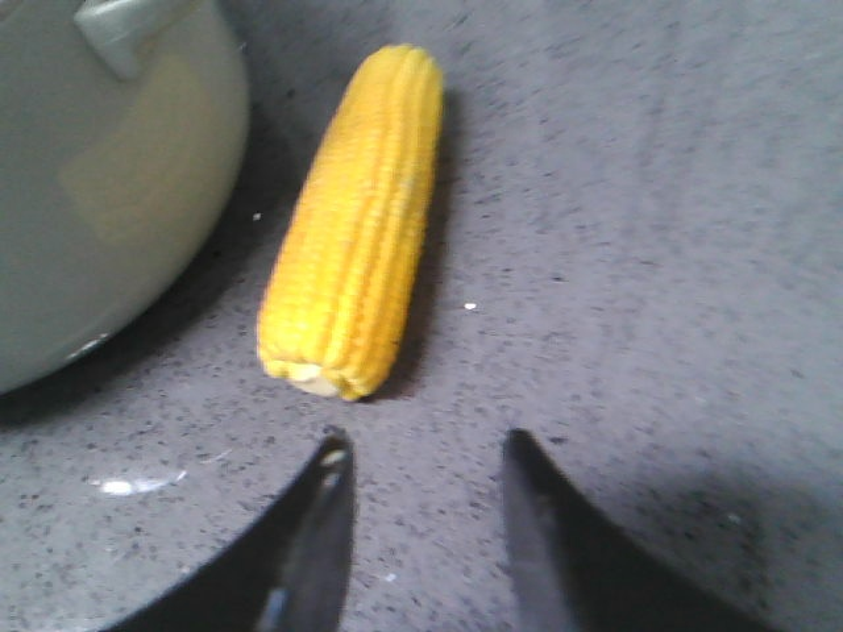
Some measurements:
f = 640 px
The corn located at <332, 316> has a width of 4.8 centimetres.
